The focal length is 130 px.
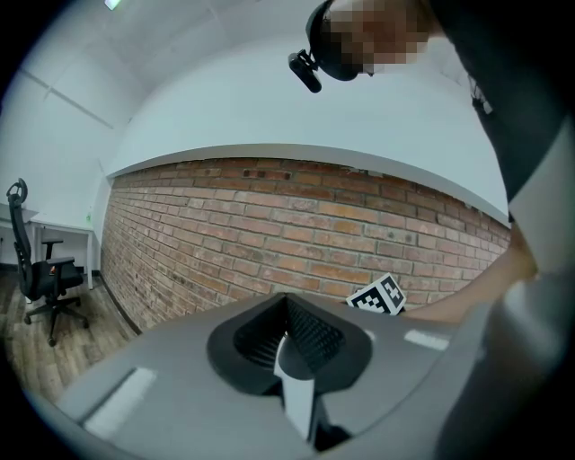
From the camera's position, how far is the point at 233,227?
1.842 feet

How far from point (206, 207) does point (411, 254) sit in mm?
921

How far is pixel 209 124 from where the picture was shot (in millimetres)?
498

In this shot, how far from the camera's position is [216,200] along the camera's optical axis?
593 millimetres

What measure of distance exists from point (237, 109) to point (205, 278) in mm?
795

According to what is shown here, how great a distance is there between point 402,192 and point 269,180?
56.5cm

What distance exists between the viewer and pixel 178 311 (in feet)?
1.85

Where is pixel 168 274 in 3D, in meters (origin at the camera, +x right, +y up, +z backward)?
(-0.656, -0.255, -0.601)

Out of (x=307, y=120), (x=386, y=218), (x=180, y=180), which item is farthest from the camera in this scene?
(x=180, y=180)

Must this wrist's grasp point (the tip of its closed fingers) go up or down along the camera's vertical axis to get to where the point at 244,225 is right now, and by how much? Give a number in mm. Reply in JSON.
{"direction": "up", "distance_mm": 70}

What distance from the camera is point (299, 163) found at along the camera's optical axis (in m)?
0.54

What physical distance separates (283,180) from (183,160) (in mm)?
597

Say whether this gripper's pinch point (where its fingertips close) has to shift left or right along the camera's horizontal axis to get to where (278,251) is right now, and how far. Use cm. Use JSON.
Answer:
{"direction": "left", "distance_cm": 3.7}

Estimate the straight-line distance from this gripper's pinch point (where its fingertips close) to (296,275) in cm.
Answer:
39.9

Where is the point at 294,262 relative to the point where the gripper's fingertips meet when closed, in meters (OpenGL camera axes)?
(0.024, -0.073, -0.387)

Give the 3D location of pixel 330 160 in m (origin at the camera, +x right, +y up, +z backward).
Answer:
(0.164, 0.254, -0.457)

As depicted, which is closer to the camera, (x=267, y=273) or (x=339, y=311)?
(x=339, y=311)

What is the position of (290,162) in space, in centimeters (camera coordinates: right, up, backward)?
(2.1, 28.9, -55.1)

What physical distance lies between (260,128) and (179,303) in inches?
36.32

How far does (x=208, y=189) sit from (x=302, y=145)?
0.49m

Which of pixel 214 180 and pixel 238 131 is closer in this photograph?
pixel 238 131

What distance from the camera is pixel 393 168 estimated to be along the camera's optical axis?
0.38 m

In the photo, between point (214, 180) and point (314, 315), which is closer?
point (314, 315)

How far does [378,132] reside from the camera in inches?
14.08

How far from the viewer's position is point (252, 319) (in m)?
0.07

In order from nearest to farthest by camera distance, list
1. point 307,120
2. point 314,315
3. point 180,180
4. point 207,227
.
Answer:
1. point 314,315
2. point 307,120
3. point 207,227
4. point 180,180

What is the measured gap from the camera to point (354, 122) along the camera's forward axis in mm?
377
